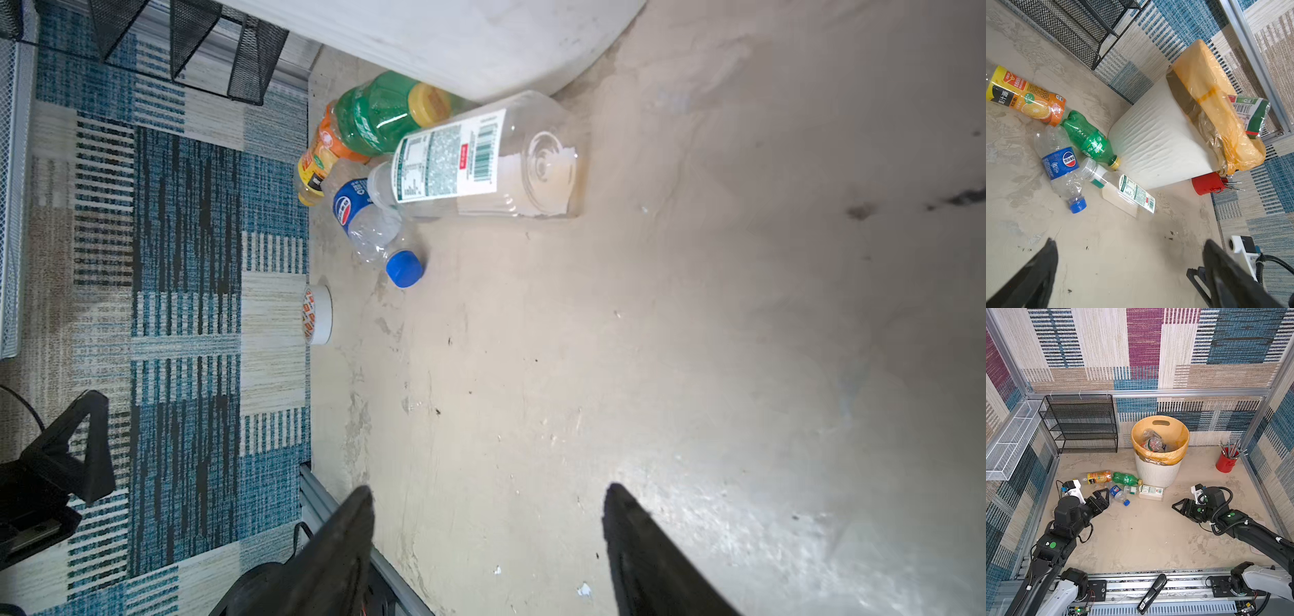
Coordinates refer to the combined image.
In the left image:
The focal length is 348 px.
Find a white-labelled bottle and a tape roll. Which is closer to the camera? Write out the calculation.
White-labelled bottle: pixel (469, 158), depth ≈ 18.5 cm
Tape roll: pixel (318, 314), depth ≈ 53.9 cm
Comparison: 18.5 < 53.9
Closer: white-labelled bottle
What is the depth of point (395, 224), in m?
0.338
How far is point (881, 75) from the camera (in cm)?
11.7
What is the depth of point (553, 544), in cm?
22.1
